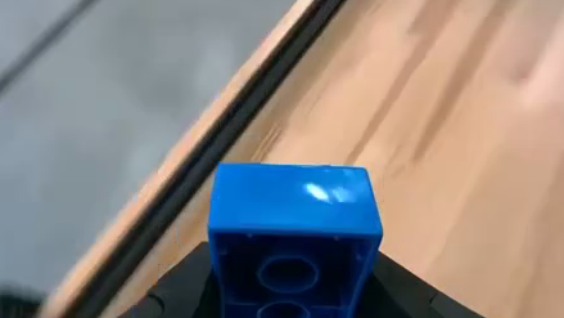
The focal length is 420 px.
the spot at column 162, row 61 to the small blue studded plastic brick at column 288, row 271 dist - 161 centimeters
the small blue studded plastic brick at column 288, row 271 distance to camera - 8 centimeters
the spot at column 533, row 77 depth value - 39 centimeters
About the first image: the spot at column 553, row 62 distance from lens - 39 centimeters
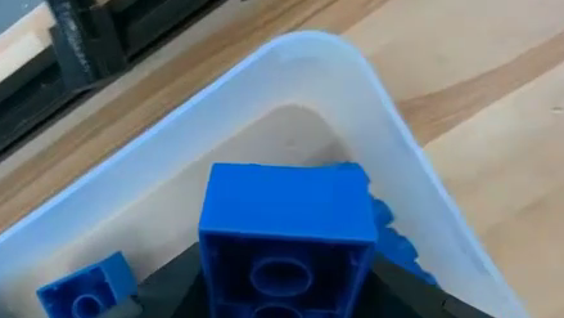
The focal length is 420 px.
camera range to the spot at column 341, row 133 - 18 centimeters
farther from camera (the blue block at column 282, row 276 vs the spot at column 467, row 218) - the spot at column 467, row 218
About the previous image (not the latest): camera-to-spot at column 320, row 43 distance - 42 centimeters
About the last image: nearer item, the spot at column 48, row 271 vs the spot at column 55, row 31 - the spot at column 55, row 31
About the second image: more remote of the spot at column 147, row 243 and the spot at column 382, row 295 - the spot at column 147, row 243
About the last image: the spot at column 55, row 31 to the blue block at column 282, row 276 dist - 13 centimeters
